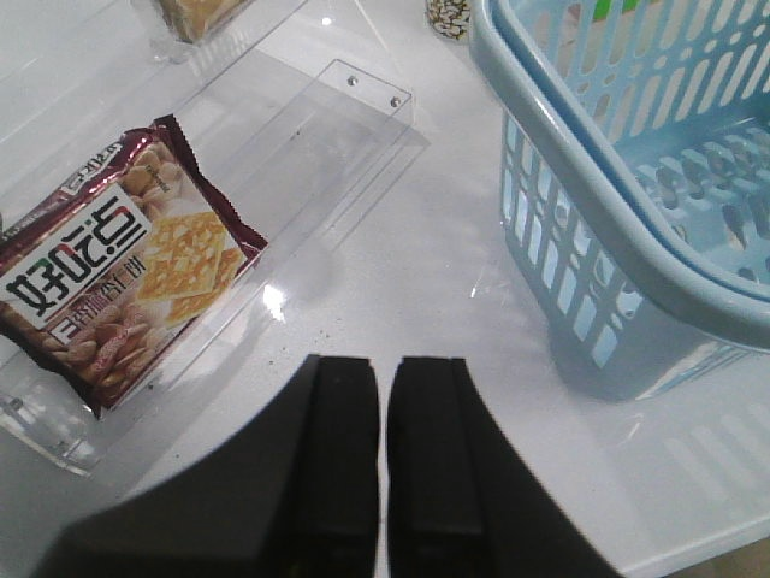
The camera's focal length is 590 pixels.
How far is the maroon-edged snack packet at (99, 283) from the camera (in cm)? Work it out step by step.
Physical size ≈ 13.5 cm
Endpoints: (24, 348), (212, 187)
Size in pixels = √((212 − 24)² + (348 − 187)²) = 248 px
Depth = focal length × physical size / size in pixels = 590 × 13.5 / 248 = 32.1 cm
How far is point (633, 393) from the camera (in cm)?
35.1
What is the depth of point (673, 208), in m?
0.428
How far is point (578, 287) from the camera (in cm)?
32.5
